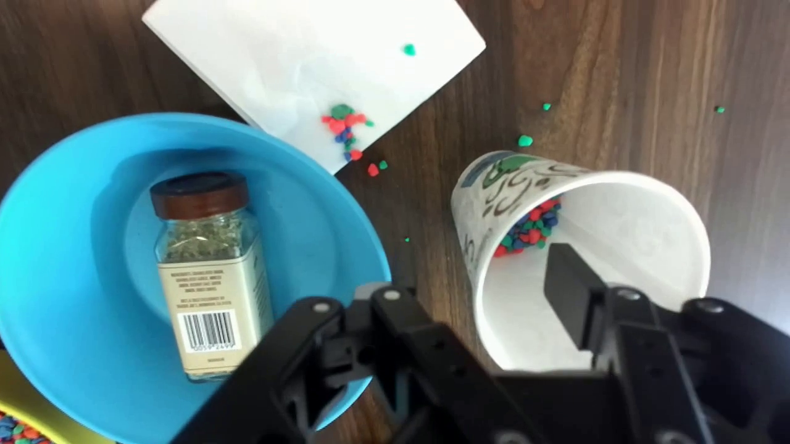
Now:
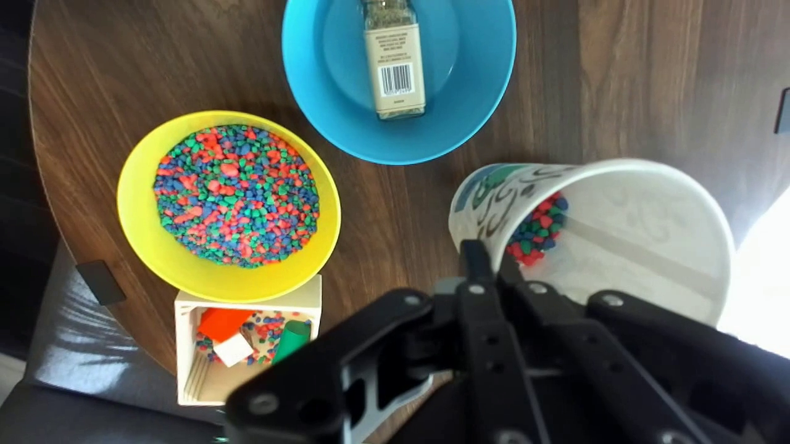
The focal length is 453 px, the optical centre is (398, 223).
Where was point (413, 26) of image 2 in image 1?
[234, 260]
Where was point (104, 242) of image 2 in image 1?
out of view
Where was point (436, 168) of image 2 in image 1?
hidden
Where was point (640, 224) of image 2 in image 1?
moved
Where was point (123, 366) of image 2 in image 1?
out of view
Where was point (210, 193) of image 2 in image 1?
out of view
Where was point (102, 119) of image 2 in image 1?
out of view
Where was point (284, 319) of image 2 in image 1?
out of view
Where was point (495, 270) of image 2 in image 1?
on the gripper
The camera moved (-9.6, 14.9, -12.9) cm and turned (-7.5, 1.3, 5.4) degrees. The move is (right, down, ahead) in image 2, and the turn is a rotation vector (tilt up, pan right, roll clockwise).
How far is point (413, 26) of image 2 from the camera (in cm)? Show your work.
Same point in image 1: (234, 260)
Lens distortion: small
Without the rotation = (234, 260) rotated by (7.5, -1.3, -5.4) degrees = (224, 217)
Parallax in y = 217 - 26 = 191 px
Pixels from centre = 217 - 223 = -6 px
Depth = (focal length * move down - pixels from centre * move ahead) / parallax = (453 * 14.9 - (-6) * (-12.9)) / 191 = (6749.7 - 77.4) / 191 = 6672.3 / 191 = 34.9 cm
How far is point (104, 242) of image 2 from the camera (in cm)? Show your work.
Same point in image 1: out of view, so can't triangulate
Depth ≈ 44.2 cm
